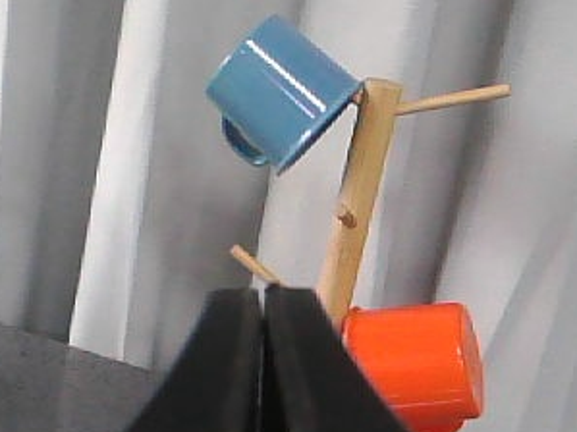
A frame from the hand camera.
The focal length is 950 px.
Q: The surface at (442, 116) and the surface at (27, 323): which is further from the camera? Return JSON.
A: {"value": "surface at (27, 323)"}
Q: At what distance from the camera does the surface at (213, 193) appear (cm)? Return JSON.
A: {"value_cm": 73.2}
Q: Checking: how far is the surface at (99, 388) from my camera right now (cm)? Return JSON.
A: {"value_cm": 72.4}
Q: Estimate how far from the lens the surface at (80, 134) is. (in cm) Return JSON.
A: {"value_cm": 74.3}
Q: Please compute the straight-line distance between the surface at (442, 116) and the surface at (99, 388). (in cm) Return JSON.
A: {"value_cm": 32.4}
